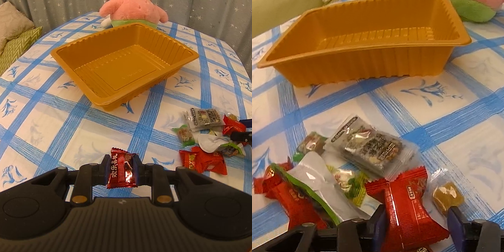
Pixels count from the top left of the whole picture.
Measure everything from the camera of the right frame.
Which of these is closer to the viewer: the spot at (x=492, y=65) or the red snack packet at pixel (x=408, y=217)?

the red snack packet at pixel (x=408, y=217)

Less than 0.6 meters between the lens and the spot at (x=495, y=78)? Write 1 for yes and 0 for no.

1

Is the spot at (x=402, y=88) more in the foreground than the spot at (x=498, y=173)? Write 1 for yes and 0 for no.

0

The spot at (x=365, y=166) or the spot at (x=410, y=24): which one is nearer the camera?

the spot at (x=365, y=166)

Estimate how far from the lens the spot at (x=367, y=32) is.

0.412 meters

